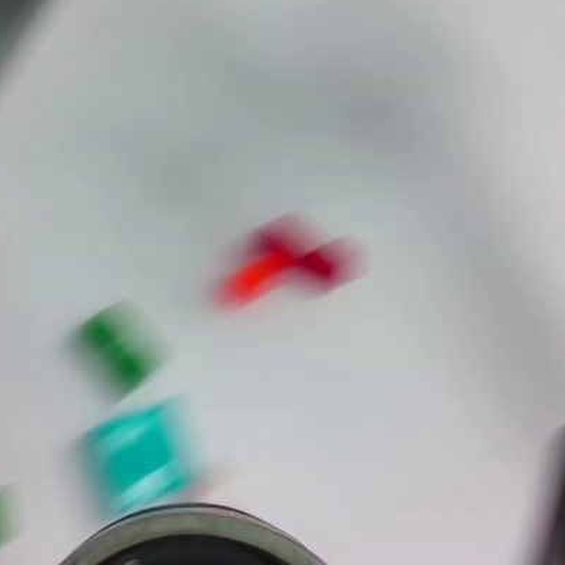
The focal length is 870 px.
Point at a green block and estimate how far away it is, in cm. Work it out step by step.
Position in the image: (112, 336)
Edges: (96, 316), (146, 378)
Span in pixels = √((146 − 96)² + (378 − 316)²) = 80 px
Physical span ≈ 3.2 cm
Depth = focal length × physical span / span in pixels = 870 × 3.2 / 80 = 34.8 cm
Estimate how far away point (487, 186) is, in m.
0.521
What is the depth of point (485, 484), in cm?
41.0
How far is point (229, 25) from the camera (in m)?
0.472
